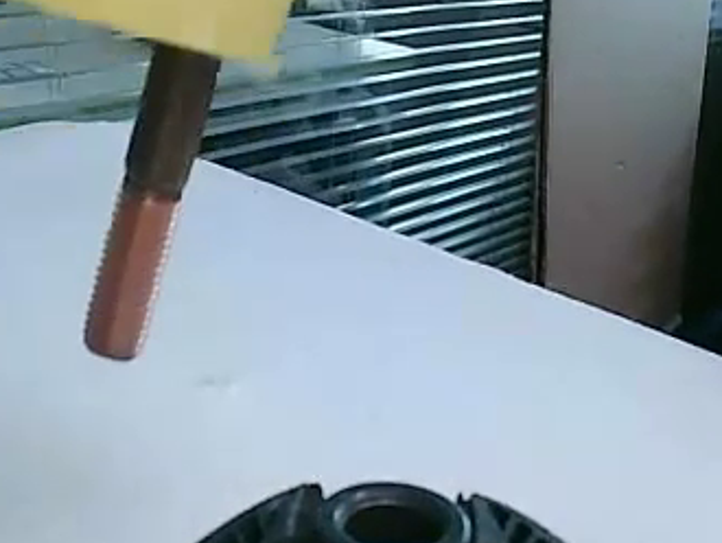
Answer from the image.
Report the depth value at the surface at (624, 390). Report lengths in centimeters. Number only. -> 44.3
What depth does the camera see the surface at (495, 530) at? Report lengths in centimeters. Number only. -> 12.0
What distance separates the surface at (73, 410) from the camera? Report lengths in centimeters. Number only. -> 40.2
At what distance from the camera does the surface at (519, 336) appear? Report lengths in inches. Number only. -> 19.2
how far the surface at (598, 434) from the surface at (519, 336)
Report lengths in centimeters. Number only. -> 9.2
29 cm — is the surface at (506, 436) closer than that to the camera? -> No.
